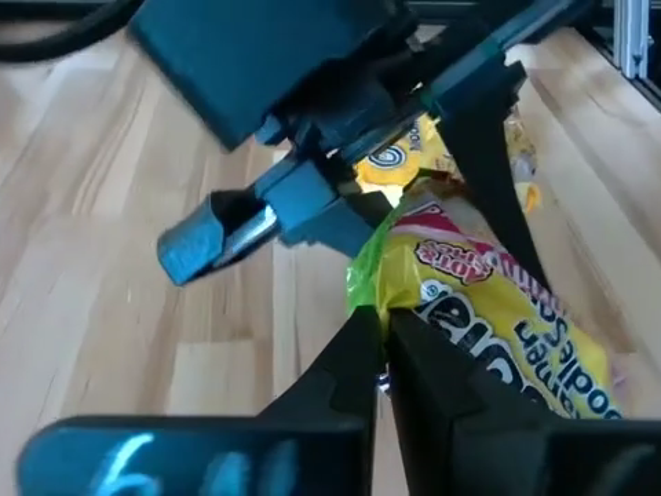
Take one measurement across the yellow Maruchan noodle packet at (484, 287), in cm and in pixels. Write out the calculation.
Real span ≈ 7.1 cm
Endpoints: (377, 233), (599, 345)
Span in pixels = sqrt((599 - 377)^2 + (345 - 233)^2) = 249 px
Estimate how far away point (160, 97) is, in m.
0.34
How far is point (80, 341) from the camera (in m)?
0.20
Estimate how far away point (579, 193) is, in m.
0.29
